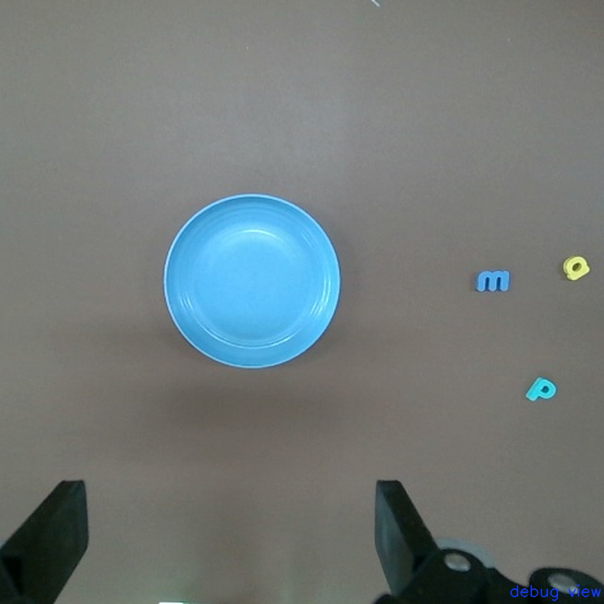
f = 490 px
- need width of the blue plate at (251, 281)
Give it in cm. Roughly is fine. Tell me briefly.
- 20 cm wide.
